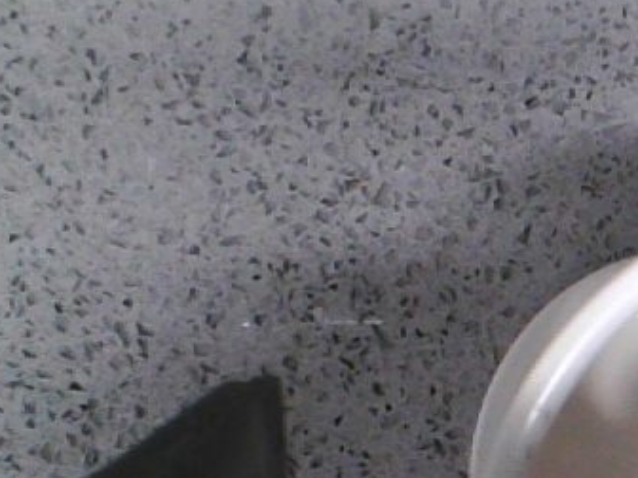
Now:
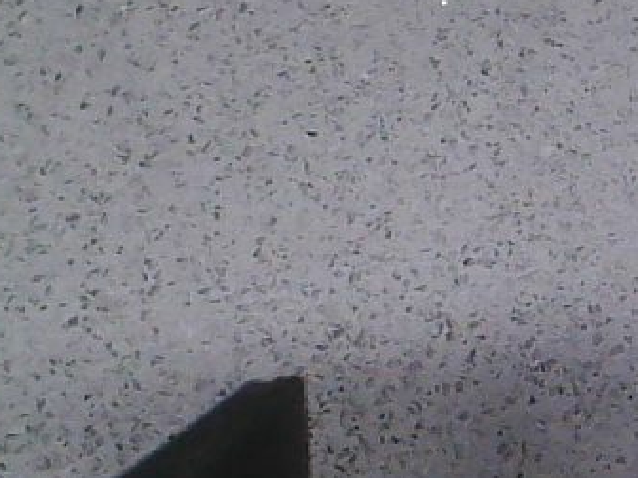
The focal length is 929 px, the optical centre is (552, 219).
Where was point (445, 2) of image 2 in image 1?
out of view
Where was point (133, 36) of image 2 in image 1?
out of view
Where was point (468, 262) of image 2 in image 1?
[536, 97]
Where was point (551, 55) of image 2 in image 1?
out of view
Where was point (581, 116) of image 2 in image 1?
out of view
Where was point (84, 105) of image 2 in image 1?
out of view
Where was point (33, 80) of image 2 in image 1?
out of view
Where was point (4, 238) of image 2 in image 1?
out of view
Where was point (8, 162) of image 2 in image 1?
out of view
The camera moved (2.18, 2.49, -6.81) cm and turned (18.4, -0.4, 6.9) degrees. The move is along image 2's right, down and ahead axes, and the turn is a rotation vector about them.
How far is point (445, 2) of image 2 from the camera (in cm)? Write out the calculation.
Same point in image 1: out of view, so can't triangulate
Depth ~ 29.1 cm
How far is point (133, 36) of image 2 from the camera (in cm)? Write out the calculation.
Same point in image 1: out of view, so can't triangulate
Depth ~ 27.7 cm
